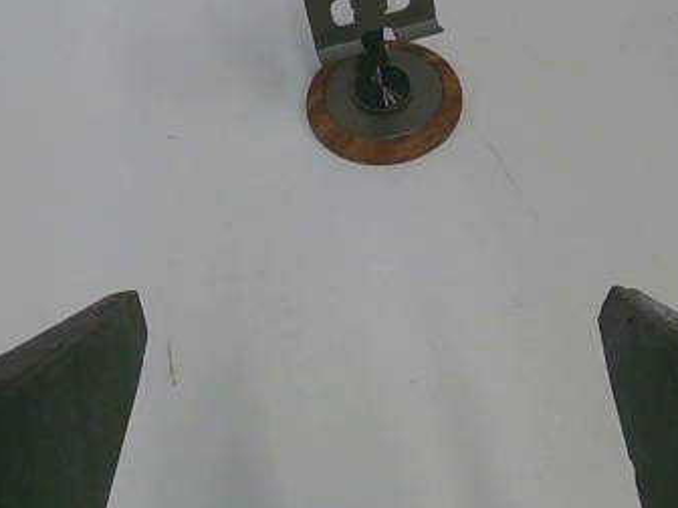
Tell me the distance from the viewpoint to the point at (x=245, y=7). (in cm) That's 54.3 centimeters.
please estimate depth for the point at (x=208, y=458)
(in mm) Close to 385 millimeters.
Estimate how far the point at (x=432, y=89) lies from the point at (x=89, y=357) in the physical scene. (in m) Approximately 0.377 meters.
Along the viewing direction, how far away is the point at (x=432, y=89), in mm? I'd estimate 472 millimeters.
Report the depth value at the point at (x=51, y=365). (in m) Estimated at 0.113 meters.
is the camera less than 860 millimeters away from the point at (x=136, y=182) Yep
